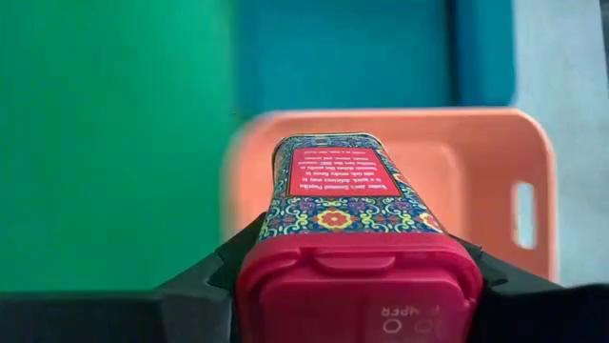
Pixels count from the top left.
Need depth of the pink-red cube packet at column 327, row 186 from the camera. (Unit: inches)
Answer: 3.1 inches
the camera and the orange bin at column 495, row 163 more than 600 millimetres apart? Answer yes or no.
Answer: no
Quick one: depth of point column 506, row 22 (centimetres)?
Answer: 21.2 centimetres
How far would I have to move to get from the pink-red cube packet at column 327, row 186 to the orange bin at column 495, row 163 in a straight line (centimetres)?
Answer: 20.3 centimetres
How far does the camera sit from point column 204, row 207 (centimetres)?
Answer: 24.3 centimetres
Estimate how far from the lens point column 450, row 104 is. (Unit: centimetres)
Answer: 27.2 centimetres
